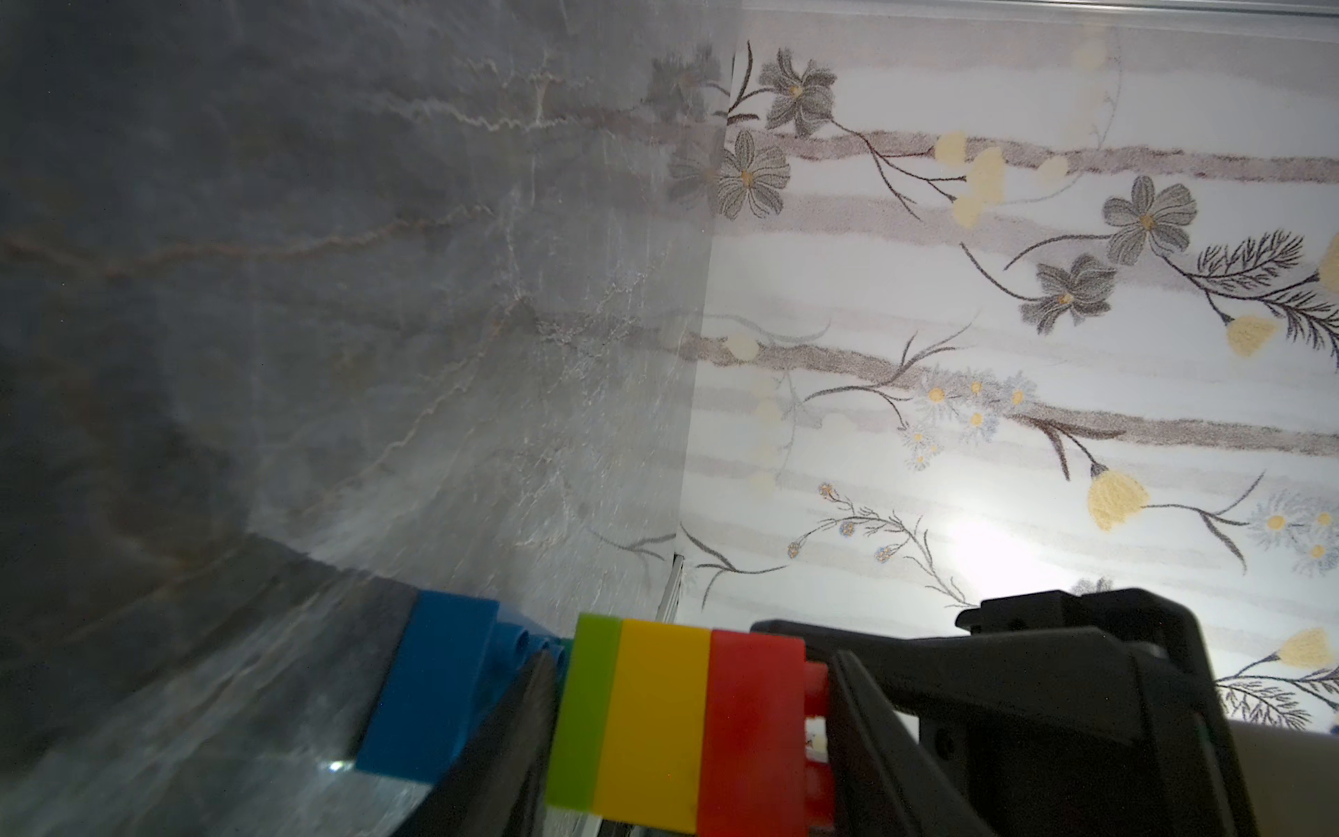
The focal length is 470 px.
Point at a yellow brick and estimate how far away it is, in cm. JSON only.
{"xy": [657, 702], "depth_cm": 8.9}
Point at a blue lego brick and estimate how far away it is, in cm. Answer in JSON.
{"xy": [467, 643], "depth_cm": 10.0}
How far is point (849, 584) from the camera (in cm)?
72.8
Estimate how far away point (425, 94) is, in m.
0.087
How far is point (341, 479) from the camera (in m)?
0.080
